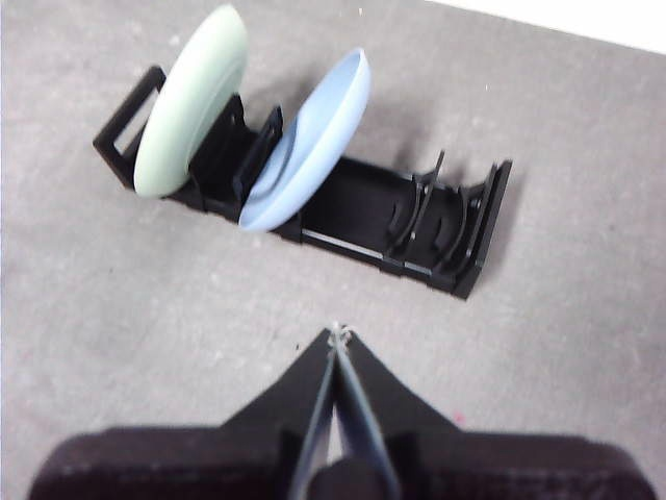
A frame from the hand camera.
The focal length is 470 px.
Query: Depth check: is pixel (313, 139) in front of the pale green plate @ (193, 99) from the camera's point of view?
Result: no
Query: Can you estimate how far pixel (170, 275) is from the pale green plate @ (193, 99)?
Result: roughly 0.191 m
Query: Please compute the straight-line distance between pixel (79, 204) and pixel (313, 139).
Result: roughly 0.280 m
